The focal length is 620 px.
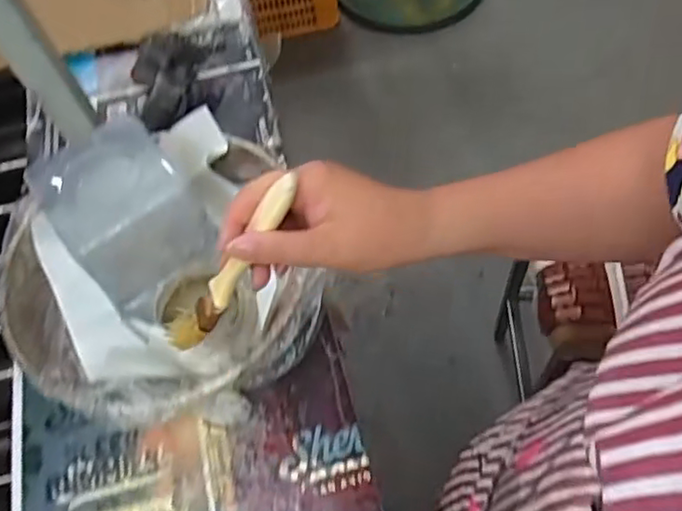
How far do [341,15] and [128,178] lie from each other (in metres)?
1.625

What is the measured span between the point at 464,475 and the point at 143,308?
1.058 ft

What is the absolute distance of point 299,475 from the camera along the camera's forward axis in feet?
1.596

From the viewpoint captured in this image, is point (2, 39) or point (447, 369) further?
point (447, 369)

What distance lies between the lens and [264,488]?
491 mm

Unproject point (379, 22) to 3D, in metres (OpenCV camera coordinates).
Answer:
(0.123, -0.748, 1.967)

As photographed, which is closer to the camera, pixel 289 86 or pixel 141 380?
pixel 141 380

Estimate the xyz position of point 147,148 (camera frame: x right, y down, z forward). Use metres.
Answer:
(-0.160, -0.089, 0.517)

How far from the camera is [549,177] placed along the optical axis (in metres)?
0.370

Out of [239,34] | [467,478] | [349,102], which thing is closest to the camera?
[467,478]

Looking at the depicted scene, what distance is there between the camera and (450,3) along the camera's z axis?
6.486 ft

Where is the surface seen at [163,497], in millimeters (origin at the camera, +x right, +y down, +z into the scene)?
(-139, 189, 499)

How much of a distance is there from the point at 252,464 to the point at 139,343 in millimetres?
143

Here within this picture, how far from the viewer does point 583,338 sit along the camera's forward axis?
0.757m

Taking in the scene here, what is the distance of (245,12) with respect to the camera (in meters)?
0.756

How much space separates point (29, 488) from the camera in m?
0.505

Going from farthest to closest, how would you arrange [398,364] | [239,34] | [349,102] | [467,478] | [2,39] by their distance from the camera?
[349,102] → [398,364] → [239,34] → [467,478] → [2,39]

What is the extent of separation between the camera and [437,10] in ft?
6.488

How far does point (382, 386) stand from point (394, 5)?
4.112ft

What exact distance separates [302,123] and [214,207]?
1.325 m

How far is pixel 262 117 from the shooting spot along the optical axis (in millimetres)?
672

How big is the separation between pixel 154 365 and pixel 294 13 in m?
1.595

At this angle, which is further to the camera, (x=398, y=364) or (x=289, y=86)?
(x=289, y=86)
